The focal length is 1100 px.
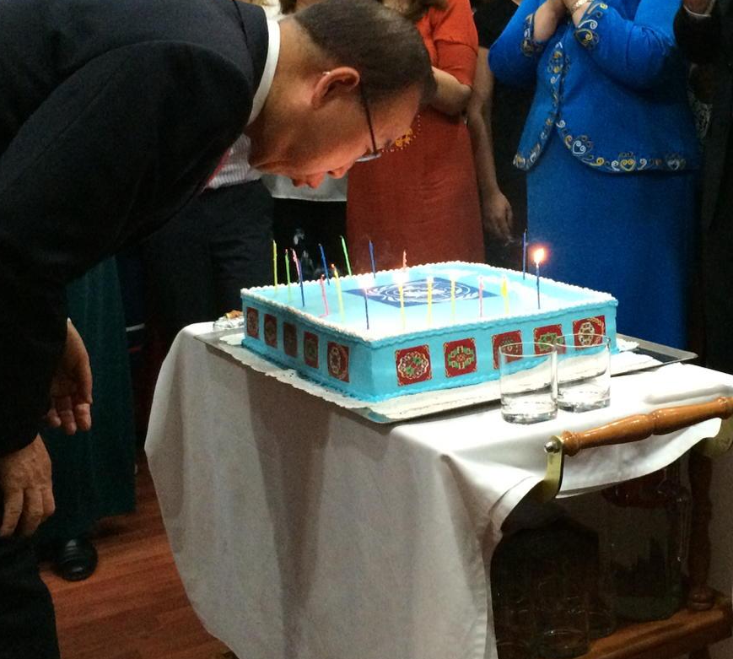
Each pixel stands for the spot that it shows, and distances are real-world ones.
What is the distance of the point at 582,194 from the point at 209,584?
1226mm

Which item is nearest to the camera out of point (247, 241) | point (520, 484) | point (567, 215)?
point (520, 484)

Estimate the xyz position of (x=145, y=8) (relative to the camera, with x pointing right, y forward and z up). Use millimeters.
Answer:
(-244, 1213, 355)

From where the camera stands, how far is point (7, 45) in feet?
4.02

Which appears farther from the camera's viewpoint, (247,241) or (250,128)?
(247,241)

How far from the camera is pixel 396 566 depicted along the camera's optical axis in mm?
1505

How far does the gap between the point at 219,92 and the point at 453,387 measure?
57 centimetres

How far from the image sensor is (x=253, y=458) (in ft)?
6.12

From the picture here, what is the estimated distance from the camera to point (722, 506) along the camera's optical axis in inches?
65.6

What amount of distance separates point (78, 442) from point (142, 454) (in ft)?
3.03

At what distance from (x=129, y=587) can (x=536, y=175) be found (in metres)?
1.41

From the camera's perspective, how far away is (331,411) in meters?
1.60

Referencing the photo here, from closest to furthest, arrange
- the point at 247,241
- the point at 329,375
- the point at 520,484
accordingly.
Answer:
the point at 520,484 → the point at 329,375 → the point at 247,241

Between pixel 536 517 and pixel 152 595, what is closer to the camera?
pixel 536 517

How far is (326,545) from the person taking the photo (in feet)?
5.54

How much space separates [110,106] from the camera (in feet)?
3.76

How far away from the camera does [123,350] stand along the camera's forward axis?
2891 mm

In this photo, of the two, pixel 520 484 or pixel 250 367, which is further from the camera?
pixel 250 367

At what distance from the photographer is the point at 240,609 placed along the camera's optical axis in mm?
2000

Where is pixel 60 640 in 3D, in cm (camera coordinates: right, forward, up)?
(-68, 250, -69)

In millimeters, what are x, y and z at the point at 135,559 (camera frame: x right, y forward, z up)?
(-596, 2876, -593)

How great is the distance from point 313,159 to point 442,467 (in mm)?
451

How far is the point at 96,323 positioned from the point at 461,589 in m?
1.63
